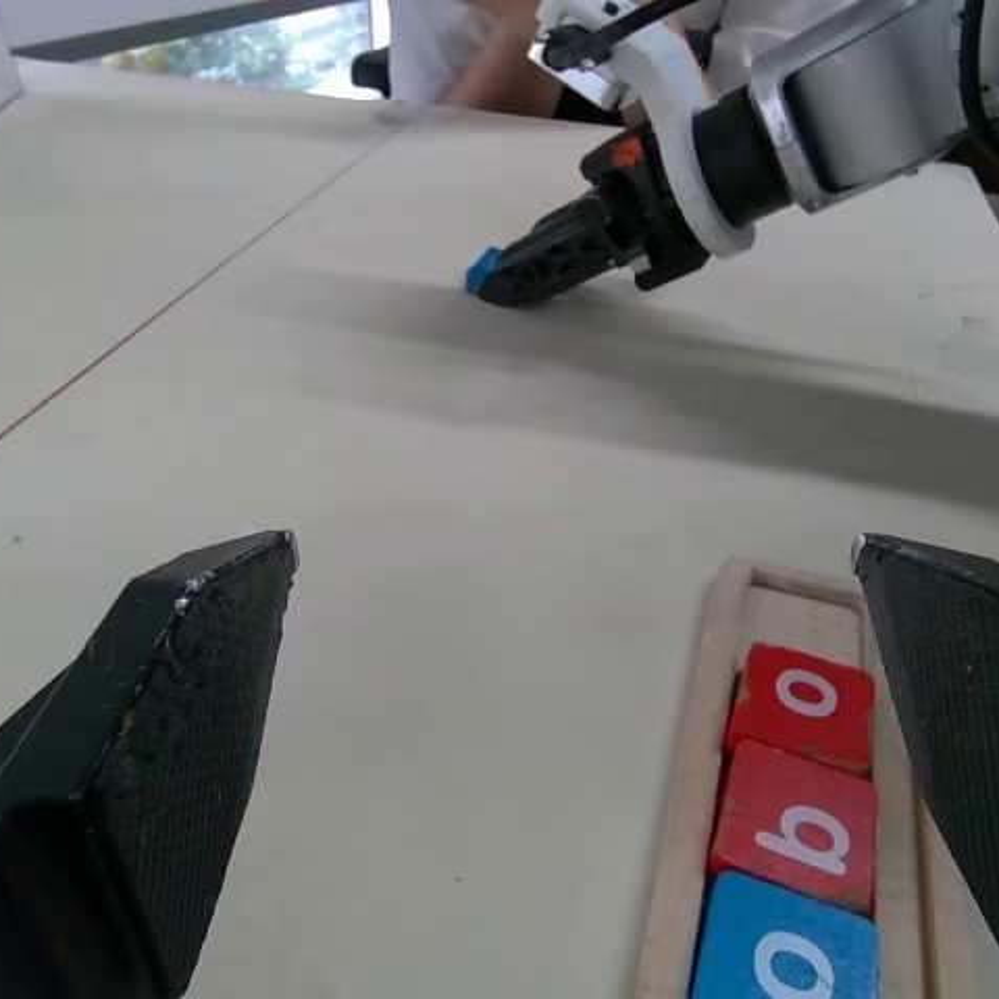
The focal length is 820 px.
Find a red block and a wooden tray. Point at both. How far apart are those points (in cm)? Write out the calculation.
Red block: pixel (796, 827), depth: about 17.2 cm
Wooden tray: pixel (773, 604), depth: about 23.2 cm
Gap across the image: about 4.2 cm
Depth gap = 23.2 - 17.2 = 6.0 cm
Distance = sqrt(gap across the image^2 + depth gap^2) = sqrt(4.2^2 + 6.0^2) = 7.3 cm
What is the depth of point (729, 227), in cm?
31.1
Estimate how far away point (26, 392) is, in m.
0.303
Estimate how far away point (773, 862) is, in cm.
16.6
